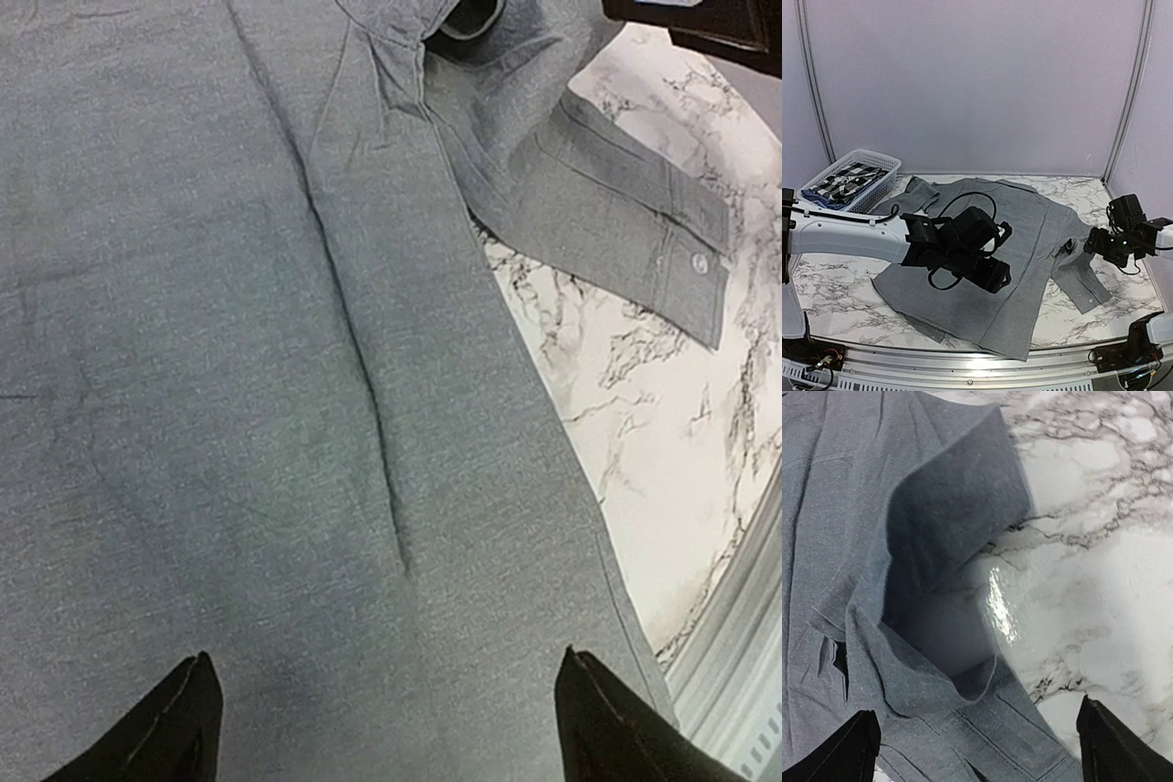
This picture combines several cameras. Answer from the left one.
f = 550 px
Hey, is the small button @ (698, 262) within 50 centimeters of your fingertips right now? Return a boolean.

true

